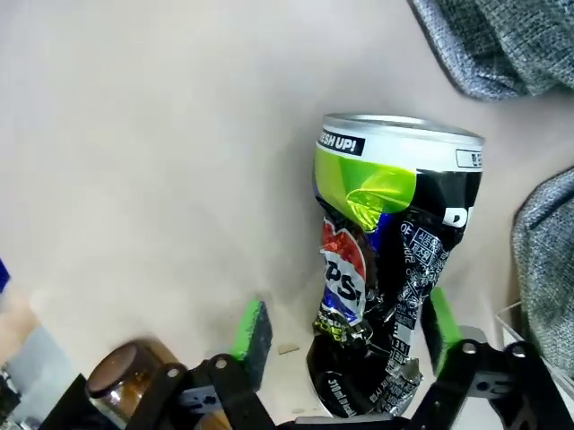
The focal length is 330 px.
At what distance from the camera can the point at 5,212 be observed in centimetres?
16.4

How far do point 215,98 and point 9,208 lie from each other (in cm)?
16.7

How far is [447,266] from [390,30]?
0.112 metres

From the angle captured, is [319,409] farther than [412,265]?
Yes

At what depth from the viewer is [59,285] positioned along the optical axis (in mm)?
179

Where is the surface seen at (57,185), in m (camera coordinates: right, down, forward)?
(-0.130, -0.019, 0.152)

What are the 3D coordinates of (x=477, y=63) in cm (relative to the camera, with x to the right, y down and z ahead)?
(7.5, -6.2, 10.2)

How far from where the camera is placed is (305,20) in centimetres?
11.3

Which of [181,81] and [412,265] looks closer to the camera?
[412,265]

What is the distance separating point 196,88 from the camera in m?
0.127

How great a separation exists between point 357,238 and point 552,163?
0.374ft

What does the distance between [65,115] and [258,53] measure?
106 millimetres

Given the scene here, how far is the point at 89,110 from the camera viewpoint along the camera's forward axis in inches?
5.29

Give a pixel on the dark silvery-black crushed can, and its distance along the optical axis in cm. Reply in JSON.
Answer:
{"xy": [395, 260], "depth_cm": 9.5}

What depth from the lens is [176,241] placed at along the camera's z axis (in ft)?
0.510

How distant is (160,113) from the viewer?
132 millimetres

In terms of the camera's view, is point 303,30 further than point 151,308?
No

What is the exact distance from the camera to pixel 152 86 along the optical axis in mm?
128
